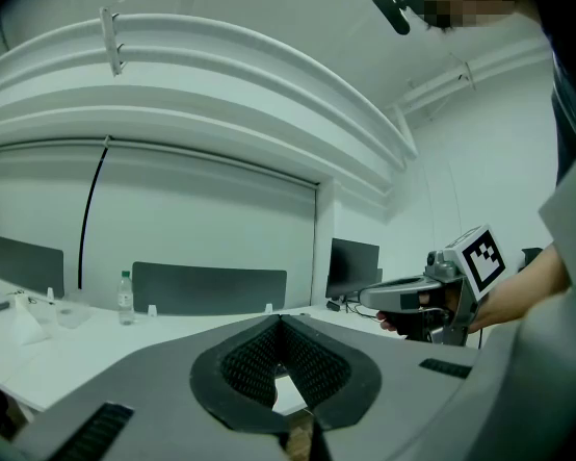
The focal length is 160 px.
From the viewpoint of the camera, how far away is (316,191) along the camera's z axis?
5.213 ft

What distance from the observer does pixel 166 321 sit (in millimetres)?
527

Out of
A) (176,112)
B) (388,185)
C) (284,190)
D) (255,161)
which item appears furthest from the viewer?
(388,185)

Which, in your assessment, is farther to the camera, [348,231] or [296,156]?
[348,231]

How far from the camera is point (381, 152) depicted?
134.1 centimetres

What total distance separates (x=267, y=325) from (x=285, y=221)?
127.9cm

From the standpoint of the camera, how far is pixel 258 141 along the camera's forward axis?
107.0 centimetres

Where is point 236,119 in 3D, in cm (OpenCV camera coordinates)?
(-37.3, -84.3, 101.2)

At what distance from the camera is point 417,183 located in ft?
5.488

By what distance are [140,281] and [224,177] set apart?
0.903 m

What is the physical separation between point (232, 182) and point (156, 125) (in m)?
0.685

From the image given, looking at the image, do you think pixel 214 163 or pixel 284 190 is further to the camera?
pixel 284 190

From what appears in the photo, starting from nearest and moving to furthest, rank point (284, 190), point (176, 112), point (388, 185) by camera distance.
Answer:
point (176, 112)
point (284, 190)
point (388, 185)

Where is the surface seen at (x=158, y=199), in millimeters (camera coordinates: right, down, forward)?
(-878, -226, 870)

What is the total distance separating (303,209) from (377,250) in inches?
30.61

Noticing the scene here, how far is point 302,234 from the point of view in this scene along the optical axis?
4.691 ft

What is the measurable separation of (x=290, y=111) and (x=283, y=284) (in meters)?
1.305

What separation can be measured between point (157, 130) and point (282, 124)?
35.66 inches

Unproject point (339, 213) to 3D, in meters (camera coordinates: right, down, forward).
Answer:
(0.472, -0.155, 1.410)

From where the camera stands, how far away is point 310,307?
101.0 centimetres

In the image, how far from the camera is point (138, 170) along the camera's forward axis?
807 millimetres

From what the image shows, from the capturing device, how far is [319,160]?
54.60 inches

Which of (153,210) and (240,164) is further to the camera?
(240,164)
